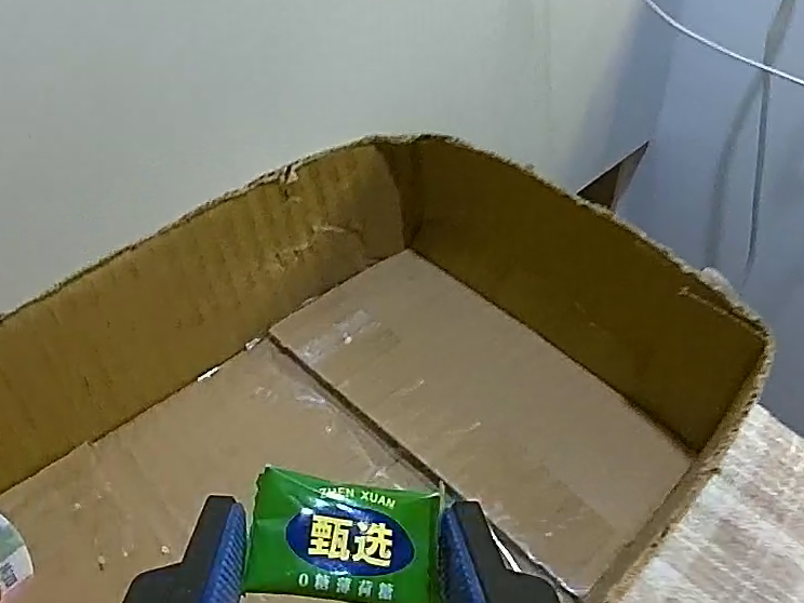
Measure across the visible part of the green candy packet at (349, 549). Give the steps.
Actual size ≈ 2.2 cm
Edge pixels: (342, 601), (359, 484)
Size in the image = √((359 - 342)² + (601 - 484)²) = 118 px
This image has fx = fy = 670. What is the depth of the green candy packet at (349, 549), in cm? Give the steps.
Depth = focal length · actual size / size in the image = 670 · 2.2 / 118 = 12.5 cm
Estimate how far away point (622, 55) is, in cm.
47.5
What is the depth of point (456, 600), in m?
0.103
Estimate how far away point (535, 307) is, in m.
0.249
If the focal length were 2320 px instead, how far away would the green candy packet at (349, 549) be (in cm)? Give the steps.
Depth = focal length · actual size / size in the image = 2320 · 2.2 / 118 = 43.3 cm
